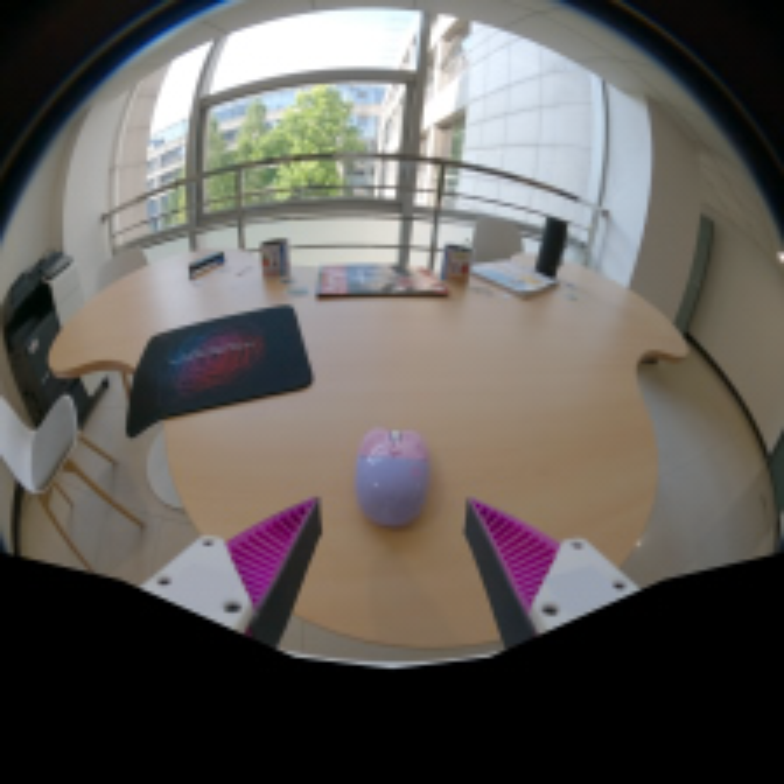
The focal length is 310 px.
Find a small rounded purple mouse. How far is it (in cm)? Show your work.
Position in the image: (393, 467)
Endpoints: (358, 477), (428, 477)
Apparent size = 428 - 358 = 70 px
Actual size ≈ 6.0 cm
Distance from the camera = focal length × actual size / apparent size = 310 × 6.0 / 70 = 26.6 cm
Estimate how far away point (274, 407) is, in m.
0.34
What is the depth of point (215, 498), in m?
0.24
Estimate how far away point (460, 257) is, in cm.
64.9
